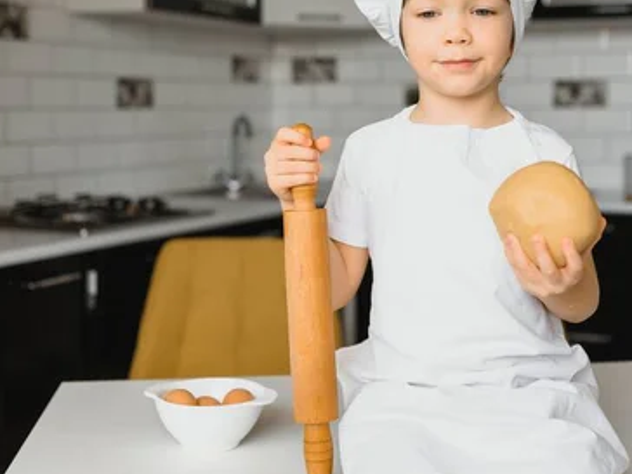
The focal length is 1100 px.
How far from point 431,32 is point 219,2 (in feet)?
9.03

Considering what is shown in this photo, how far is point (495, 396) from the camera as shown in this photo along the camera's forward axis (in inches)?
44.5

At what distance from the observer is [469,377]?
1157 millimetres

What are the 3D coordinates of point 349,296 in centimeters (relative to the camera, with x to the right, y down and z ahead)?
(4, 7, 133)

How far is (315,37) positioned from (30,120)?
5.60 ft

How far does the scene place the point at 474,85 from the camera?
1.21m

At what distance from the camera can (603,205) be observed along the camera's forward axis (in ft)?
12.6

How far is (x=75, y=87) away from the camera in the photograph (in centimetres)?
360

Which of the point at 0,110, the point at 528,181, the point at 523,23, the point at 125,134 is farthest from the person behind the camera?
the point at 125,134

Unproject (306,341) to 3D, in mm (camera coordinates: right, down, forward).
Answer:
(-9, 106, 1132)

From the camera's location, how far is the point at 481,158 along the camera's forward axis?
1.24 meters

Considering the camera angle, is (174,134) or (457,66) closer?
(457,66)

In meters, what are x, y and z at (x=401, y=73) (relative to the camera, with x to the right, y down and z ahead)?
(0.36, -0.69, 4.63)

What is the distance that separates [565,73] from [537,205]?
349cm

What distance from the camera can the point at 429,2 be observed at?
1.20m

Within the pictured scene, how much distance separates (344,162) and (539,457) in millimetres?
435

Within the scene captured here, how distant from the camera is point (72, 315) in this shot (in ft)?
9.11

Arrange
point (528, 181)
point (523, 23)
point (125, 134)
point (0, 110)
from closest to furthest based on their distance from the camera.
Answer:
point (528, 181) < point (523, 23) < point (0, 110) < point (125, 134)

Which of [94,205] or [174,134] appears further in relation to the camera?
[174,134]

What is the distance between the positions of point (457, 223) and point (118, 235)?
1.82m

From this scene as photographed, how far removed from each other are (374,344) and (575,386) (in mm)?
229

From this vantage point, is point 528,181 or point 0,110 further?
point 0,110

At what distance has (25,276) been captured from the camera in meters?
2.60
